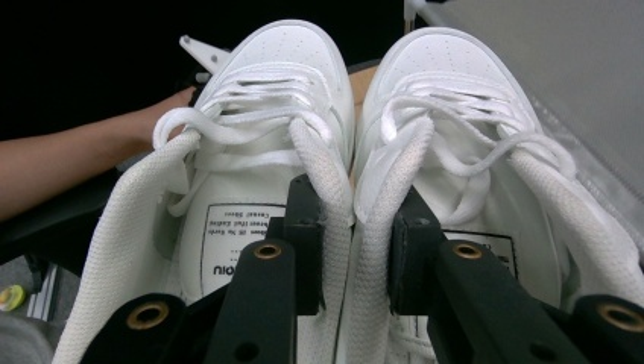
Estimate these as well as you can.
Q1. Along the viewing direction, how far away is pixel (403, 240)?
A1. 3.1 inches

Q2. Along the viewing direction, how far away is pixel (78, 185)?
A2. 17.3 inches

Q3. Along the viewing direction, how far away is pixel (53, 284)?
A3. 46.0 inches

